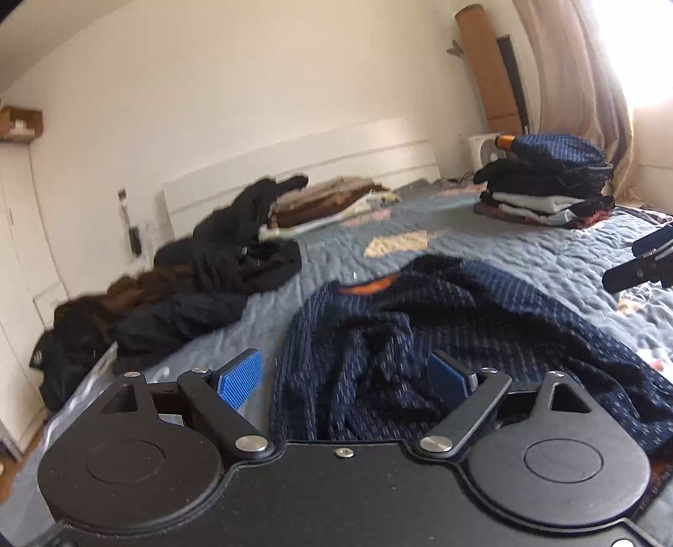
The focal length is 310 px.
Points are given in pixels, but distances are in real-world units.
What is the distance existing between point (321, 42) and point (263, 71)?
17.43 inches

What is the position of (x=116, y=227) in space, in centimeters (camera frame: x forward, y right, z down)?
(168.5, -151.4, -34.3)

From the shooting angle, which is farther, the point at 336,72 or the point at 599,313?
the point at 336,72

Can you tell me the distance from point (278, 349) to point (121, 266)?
6.194 feet

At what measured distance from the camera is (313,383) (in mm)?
356

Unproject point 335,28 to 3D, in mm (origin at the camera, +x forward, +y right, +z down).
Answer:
(1643, -55, -1689)

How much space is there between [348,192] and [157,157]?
1.253 metres

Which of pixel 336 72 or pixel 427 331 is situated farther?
pixel 336 72

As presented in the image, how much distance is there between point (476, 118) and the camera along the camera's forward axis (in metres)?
1.959

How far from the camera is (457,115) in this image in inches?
75.90

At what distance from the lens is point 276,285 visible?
0.805 metres

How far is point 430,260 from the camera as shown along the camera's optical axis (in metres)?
0.594

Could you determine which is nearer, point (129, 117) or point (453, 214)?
point (453, 214)

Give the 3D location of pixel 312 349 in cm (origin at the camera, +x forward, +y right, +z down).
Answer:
(44.4, -4.5, 10.1)

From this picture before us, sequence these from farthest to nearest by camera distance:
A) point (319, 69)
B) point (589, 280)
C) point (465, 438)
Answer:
point (319, 69), point (589, 280), point (465, 438)

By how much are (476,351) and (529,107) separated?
1987mm

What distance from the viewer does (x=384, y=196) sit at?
1571mm

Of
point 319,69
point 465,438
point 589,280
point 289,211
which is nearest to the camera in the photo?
point 465,438

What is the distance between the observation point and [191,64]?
152.2 centimetres

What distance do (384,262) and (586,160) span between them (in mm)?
628

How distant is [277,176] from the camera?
1.761 metres

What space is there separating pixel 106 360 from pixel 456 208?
4.159 feet

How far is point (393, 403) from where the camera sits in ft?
1.004
